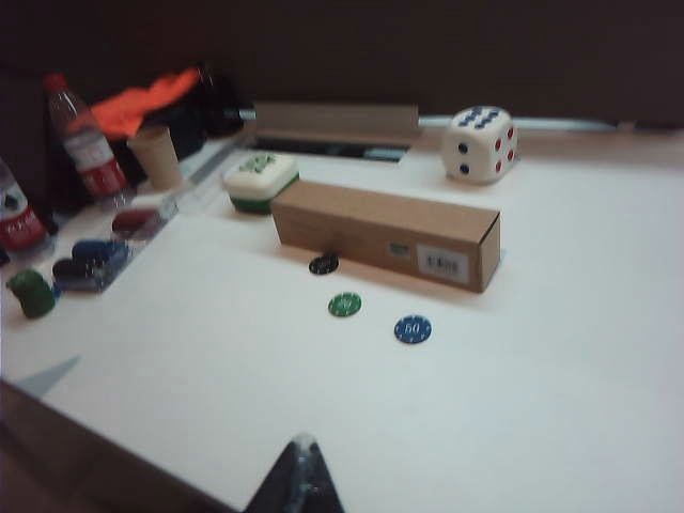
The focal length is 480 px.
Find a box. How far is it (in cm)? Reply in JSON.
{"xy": [445, 243], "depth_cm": 51.7}
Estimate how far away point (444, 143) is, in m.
0.704
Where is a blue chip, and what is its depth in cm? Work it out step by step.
Position in the image: (414, 328)
Opposite edges: (394, 329), (431, 329)
Apparent span = 431 - 394 = 37 px
True span ~ 3.8 cm
Distance = focal length * true span / apparent span = 480 * 3.8 / 37 = 49.3 cm
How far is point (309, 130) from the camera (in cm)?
97.0
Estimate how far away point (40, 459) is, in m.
1.260
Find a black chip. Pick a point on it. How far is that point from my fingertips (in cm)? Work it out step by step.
Where the fingertips would meet: pixel (302, 444), depth ~ 9.6 cm
Black chip: pixel (324, 264), depth ~ 62.3 cm
Ahead = object depth - fingertip depth = 62.3 - 9.6 = 52.7 cm
Right of the fingertips ~ -2.2 cm
Down from the fingertips ~ -2.5 cm
Distance = sqrt(ahead**2 + right**2 + down**2) = sqrt(52.7**2 + (-2.2)**2 + (-2.5)**2) = 52.8 cm
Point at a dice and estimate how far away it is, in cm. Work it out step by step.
Position in the image: (481, 138)
Opposite edges: (479, 107), (479, 183)
Apparent span = 183 - 107 = 76 px
True span ~ 11.1 cm
Distance = focal length * true span / apparent span = 480 * 11.1 / 76 = 70.1 cm
